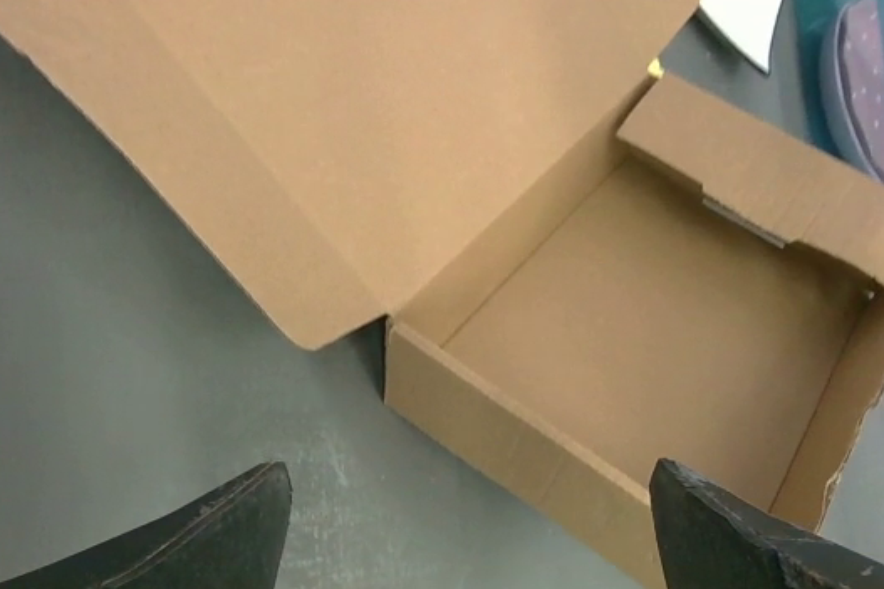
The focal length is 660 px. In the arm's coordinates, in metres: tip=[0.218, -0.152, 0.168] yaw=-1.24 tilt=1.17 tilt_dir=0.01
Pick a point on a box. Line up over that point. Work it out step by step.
Box: pixel (619, 277)
Where the gripper would land: (248, 493)
Offset right in the picture ≈ 0.191 m
Offset up in the picture ≈ 0.124 m
Picture right, in the arm's axes = (cos(yaw), sin(yaw)) = (cos(-1.24), sin(-1.24)) = (0.325, -0.946)
Picture up, in the arm's axes = (-sin(yaw), cos(yaw)) = (0.946, 0.325)
Move = offset right × picture right + offset up × picture up = 0.191 × (0.325, -0.946) + 0.124 × (0.946, 0.325) = (0.179, -0.140) m
Target = tip + move = (0.218, -0.152) + (0.179, -0.140) = (0.397, -0.292) m
Length of the move = √(0.179² + (-0.140)²) = 0.227 m
Already lined up (within 0.02 m)? 0.227 ≥ 0.02, so no
